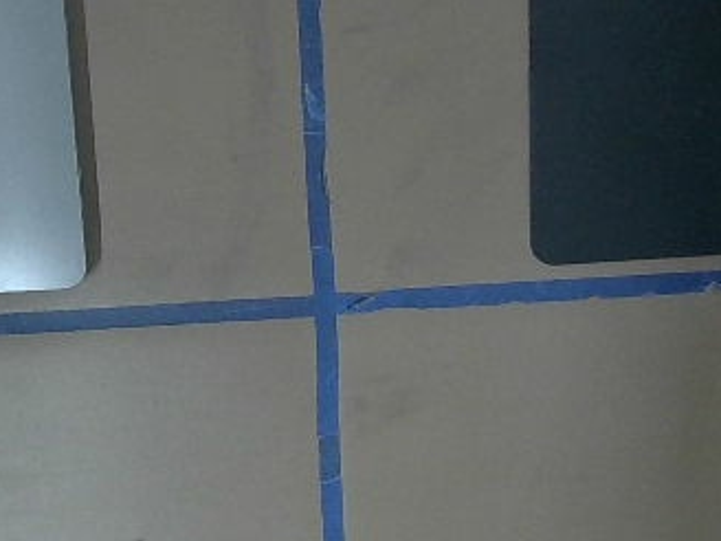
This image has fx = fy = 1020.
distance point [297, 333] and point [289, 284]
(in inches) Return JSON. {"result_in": 0.9}
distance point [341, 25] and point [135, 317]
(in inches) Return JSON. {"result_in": 6.2}
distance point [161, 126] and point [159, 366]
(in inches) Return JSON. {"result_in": 4.3}
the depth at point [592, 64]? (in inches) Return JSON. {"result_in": 18.3}
